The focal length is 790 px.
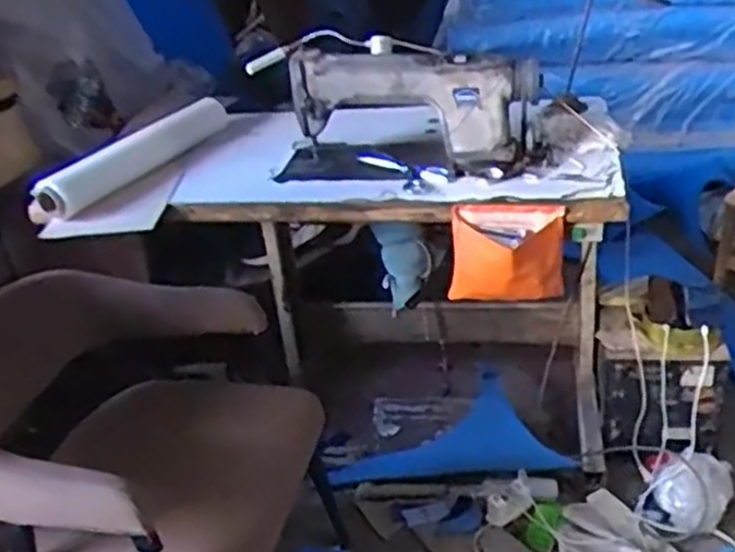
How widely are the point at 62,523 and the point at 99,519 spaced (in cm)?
7.0

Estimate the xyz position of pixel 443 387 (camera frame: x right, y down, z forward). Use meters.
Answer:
(0.199, 0.293, 2.064)

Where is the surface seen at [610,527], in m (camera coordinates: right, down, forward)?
(0.538, 0.557, 1.743)

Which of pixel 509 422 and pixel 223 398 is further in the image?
pixel 509 422

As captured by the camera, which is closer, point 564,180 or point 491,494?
point 564,180

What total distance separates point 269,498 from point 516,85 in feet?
2.899

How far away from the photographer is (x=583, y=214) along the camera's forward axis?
1.420m

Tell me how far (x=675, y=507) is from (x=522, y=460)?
1.162ft

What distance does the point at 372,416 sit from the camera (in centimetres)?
212.9

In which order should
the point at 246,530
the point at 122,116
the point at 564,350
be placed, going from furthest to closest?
the point at 122,116 → the point at 564,350 → the point at 246,530

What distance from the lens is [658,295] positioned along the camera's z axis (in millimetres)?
1878

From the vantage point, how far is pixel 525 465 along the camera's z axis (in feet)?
6.274

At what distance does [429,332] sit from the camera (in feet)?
7.033

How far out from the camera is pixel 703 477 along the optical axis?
5.822ft

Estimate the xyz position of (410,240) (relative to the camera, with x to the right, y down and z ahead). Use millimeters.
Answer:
(87, -72, 1596)

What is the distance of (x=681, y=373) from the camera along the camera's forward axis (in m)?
1.766

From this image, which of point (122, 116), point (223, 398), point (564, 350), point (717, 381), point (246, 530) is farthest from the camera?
point (122, 116)

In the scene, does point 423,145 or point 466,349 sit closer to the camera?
point 423,145

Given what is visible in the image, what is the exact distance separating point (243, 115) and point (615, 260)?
3.338ft

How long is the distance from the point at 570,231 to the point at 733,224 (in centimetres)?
127.1

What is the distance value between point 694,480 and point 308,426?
2.994 feet

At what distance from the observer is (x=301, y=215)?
5.229 ft

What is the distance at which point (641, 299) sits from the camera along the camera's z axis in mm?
1854
